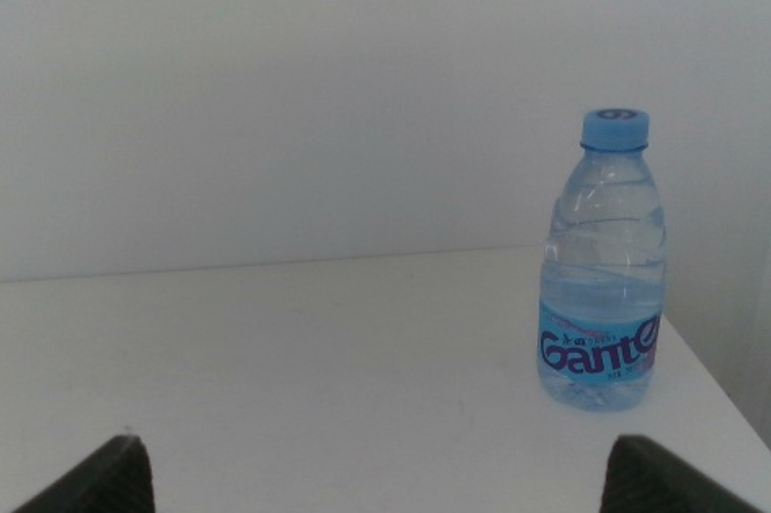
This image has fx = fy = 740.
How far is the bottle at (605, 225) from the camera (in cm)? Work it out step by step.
Real span ~ 15.9 cm
Endpoints: (596, 411), (611, 109)
Span in the image = sqrt((611 - 596)**2 + (411 - 109)**2) = 302 px
Depth = focal length * real span / span in the image = 740 * 15.9 / 302 = 39.0 cm
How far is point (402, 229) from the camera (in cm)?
61.1
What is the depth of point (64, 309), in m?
0.583
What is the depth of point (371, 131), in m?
0.572
